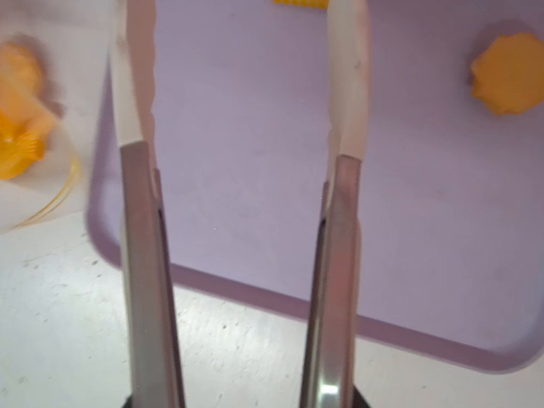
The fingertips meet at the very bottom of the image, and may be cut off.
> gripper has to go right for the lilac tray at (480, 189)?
yes
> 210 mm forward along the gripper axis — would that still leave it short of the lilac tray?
no
